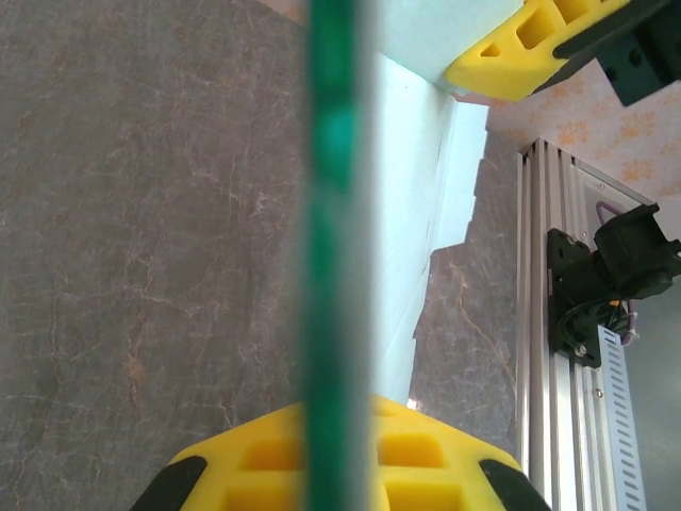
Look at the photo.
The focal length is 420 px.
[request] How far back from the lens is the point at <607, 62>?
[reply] 185 mm
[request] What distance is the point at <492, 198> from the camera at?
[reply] 603 mm
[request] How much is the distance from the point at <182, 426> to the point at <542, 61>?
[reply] 324 mm
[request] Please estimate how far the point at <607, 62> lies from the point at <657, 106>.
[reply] 604 mm
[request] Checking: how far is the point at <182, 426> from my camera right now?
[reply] 319 mm
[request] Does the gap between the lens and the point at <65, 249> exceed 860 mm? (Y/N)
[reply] N
